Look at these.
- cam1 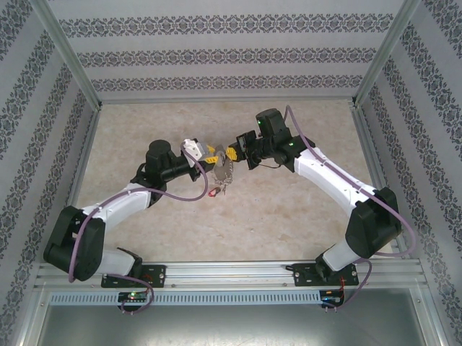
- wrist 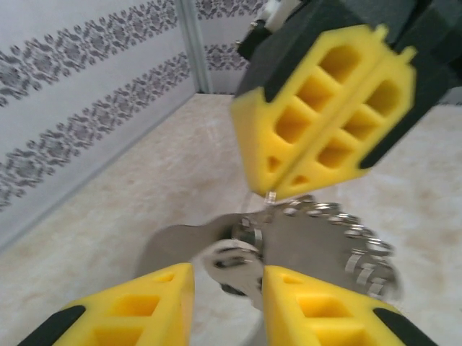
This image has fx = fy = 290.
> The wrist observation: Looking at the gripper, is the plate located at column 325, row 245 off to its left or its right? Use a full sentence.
To center on the plate located at column 325, row 245, the arm must translate right.
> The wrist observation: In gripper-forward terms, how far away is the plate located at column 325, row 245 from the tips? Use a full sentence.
Counting only the direction the gripper points, the plate located at column 325, row 245 is ahead of the jaw tips by 2.5 cm.
